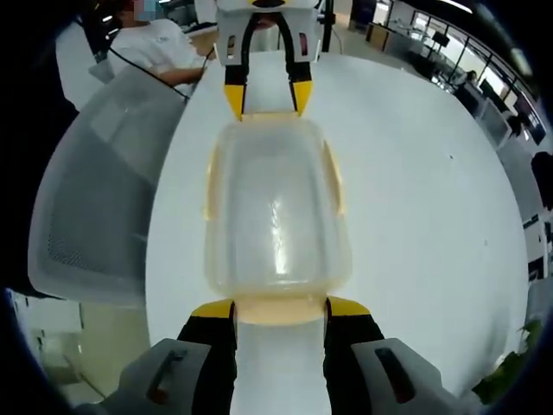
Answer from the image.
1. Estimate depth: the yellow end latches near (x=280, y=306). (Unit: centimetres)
11.1
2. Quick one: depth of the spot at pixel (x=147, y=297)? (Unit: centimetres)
17.7
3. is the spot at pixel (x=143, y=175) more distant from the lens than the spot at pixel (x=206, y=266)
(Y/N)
Y
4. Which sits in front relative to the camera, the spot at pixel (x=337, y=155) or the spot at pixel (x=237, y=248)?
spot at pixel (x=237, y=248)
